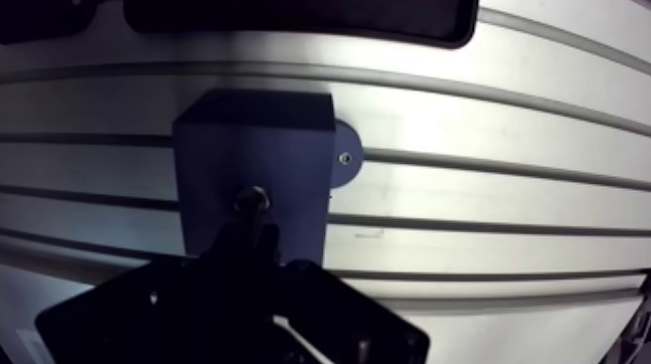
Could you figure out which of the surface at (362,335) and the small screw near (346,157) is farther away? the small screw near (346,157)
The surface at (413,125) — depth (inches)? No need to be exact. 9 in
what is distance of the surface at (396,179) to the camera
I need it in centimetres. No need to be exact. 25 cm
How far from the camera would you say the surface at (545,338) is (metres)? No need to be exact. 0.32 m
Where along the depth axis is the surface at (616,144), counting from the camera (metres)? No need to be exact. 0.24 m
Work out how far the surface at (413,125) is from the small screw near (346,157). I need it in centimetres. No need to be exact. 5 cm
